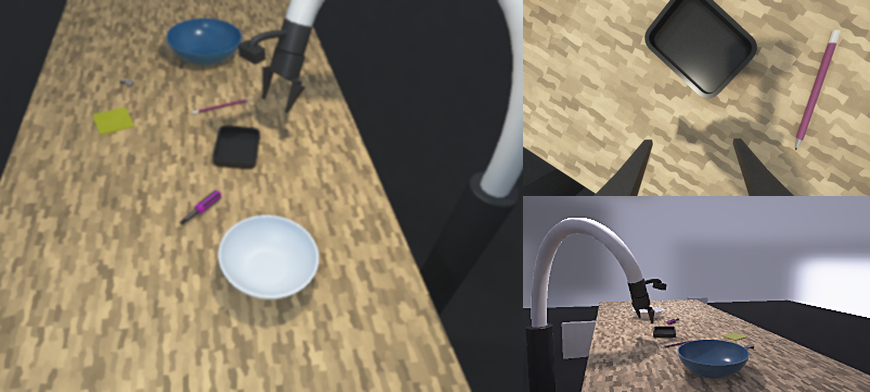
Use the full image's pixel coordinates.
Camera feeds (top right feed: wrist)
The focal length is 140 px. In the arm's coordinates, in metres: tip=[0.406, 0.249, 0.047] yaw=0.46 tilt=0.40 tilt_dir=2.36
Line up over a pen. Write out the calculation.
Pen: at (817, 86)
Going straight down, the gripper lands at: (700, 119)
Gap right in the image ≈ 0.134 m
Gap up in the image ≈ 0.044 m
Image right, in the arm's axes = (cos(yaw), sin(yaw)) = (cos(0.46), sin(0.46)) = (0.896, 0.444)
Image up, in the arm's axes = (-sin(yaw), cos(yaw)) = (-0.444, 0.896)
Move = gap right × image right + gap up × image up = 0.134 × (0.896, 0.444) + 0.044 × (-0.444, 0.896) = (0.101, 0.099) m
Goal = tip + move = (0.406, 0.249) + (0.101, 0.099) = (0.507, 0.348) m
Distance to move = √(0.101² + 0.099²) = 0.141 m
Lined up before moving (within 0.02 m)? 0.141 ≥ 0.02, so no
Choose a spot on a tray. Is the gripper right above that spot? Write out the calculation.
Tray: at (700, 44)
Going straight down, the gripper lands at: (700, 119)
Gap right in the image ≈ 0.001 m
Gap up in the image ≈ 0.094 m
Image right, in the arm's axes = (cos(yaw), sin(yaw)) = (cos(0.46), sin(0.46)) = (0.896, 0.444)
Image up, in the arm's axes = (-sin(yaw), cos(yaw)) = (-0.444, 0.896)
Move = gap right × image right + gap up × image up = 0.001 × (0.896, 0.444) + 0.094 × (-0.444, 0.896) = (-0.041, 0.085) m
Goal = tip + move = (0.406, 0.249) + (-0.041, 0.085) = (0.365, 0.334) m
Distance to move = √((-0.041)² + 0.085²) = 0.094 m
Lined up (within 0.02 m)? 0.094 ≥ 0.02, so no
